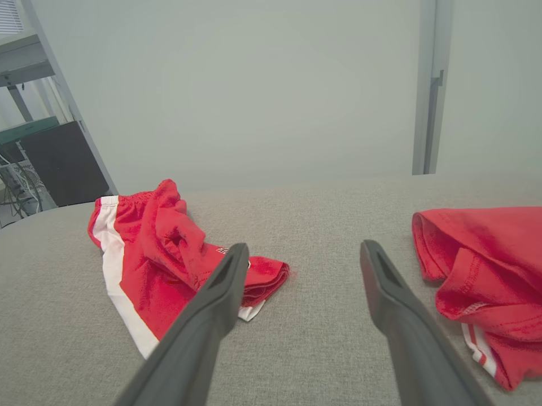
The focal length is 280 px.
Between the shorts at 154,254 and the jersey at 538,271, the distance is 0.32 m.
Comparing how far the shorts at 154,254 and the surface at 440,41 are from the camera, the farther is the surface at 440,41.
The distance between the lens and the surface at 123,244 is 0.36 m.
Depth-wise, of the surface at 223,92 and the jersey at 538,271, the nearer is the jersey at 538,271.
